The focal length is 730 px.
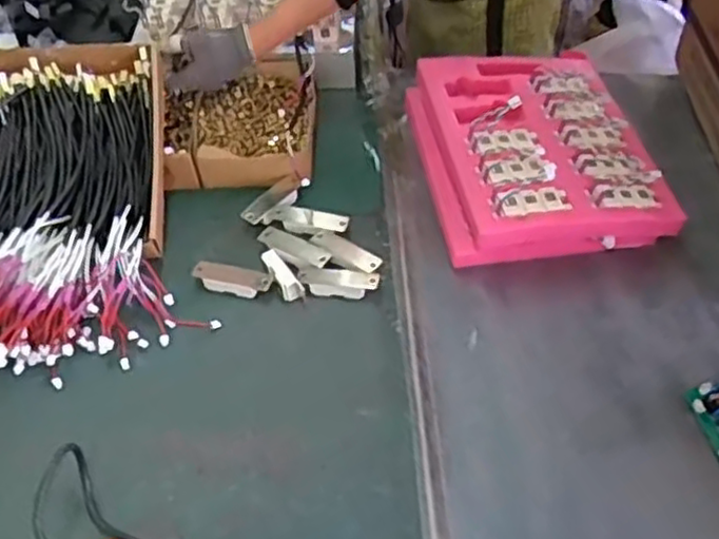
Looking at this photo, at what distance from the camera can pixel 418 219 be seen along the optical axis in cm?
89.0

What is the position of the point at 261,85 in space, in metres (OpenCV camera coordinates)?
(-0.130, -0.245, 1.006)

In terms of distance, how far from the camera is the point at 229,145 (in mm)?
931

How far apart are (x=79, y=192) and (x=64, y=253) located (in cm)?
8.8

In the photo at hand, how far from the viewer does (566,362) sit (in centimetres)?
73.9

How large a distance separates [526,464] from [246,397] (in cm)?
28.1

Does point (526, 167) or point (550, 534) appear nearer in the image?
point (550, 534)

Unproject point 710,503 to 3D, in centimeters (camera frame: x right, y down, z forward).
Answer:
(32.0, 21.3, 63.5)

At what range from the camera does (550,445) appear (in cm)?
67.8

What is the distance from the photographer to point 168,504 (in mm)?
647

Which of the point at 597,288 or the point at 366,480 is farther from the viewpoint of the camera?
the point at 597,288

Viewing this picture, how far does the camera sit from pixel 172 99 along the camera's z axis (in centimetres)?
103.5

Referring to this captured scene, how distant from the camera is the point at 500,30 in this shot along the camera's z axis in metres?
1.107

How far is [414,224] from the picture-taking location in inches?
34.90

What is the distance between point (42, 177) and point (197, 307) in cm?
23.6

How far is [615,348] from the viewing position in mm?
745

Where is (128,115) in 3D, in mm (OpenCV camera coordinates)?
(-272, -180, 891)

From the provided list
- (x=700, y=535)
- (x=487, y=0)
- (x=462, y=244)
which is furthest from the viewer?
(x=487, y=0)

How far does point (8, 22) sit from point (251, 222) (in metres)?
0.471

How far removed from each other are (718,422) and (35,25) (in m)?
1.000

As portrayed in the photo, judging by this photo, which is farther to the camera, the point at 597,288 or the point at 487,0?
the point at 487,0

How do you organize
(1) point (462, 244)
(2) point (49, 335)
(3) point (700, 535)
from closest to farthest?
(3) point (700, 535)
(2) point (49, 335)
(1) point (462, 244)

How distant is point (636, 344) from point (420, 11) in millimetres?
704
